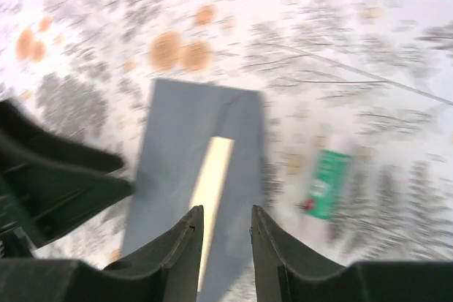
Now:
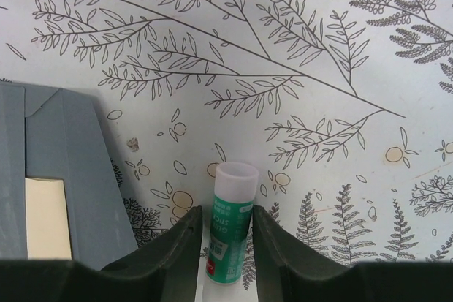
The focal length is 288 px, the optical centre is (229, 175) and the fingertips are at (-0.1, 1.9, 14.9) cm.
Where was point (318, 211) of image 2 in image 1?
[395, 181]
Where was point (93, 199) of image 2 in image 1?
[245, 153]
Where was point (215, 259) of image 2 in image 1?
[315, 197]
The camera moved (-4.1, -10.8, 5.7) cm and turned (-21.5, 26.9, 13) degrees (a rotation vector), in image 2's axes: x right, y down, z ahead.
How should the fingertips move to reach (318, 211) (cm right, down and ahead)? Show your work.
In image 1: (395, 181)
Lens distortion: small
Corrected for the turn = (395, 181) rotated by (21.5, -26.9, -13) degrees = (236, 53)
Disparity in y = 53 - 211 = -158 px
Pixels from centre = 53 - 175 = -122 px
Depth = (focal length · move down - pixels from centre · move ahead) / disparity = (288 · (-10.8) - (-122) · 5.7) / (-158) = (-3110.4 - (-695.4)) / (-158) = -2415 / (-158) = 15.3 cm
Right of the camera = (x - centre x) · depth / focal length = (318 - 229) · 15.3 / 288 = 4.7 cm
Down from the camera = (y - centre y) · depth / focal length = (211 - 175) · 15.3 / 288 = 1.9 cm
Offset = (right, down, depth) - fingertips = (4.7, 1.9, 15.3) - (-0.1, 1.9, 14.9) = (4.8, 0.0, 0.4) cm
Would closing now pinch that exact spot? maybe
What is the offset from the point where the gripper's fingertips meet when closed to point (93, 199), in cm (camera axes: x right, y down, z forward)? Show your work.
In image 1: (245, 153)
Lens distortion: small
Corrected for the turn = (245, 153) rotated by (21.5, -26.9, -13) degrees = (74, 40)
Disparity in y = 40 - 199 = -159 px
Pixels from centre = 40 - 175 = -135 px
Depth = (focal length · move down - pixels from centre · move ahead) / disparity = (288 · (-10.8) - (-135) · 5.7) / (-159) = (-3110.4 - (-769.5)) / (-159) = -2340.9 / (-159) = 14.7 cm
Right of the camera = (x - centre x) · depth / focal length = (93 - 229) · 14.7 / 288 = -6.9 cm
Down from the camera = (y - centre y) · depth / focal length = (199 - 175) · 14.7 / 288 = 1.2 cm
Offset = (right, down, depth) - fingertips = (-6.9, 1.2, 14.7) - (-0.1, 1.9, 14.9) = (-6.8, -0.7, -0.2) cm
Would closing now pinch that exact spot? no
